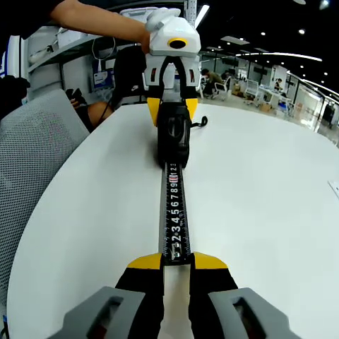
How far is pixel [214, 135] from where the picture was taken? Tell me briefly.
Looking through the camera, pixel [214, 135] is about 32.1 cm away.

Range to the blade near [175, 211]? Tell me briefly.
Along the camera's viewing axis, the blade near [175, 211] is 14.8 cm out.

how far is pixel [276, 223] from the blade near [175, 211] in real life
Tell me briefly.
The segment joining the blade near [175, 211] and pixel [276, 223] has a length of 12.7 cm.

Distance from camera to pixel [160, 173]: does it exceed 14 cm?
yes

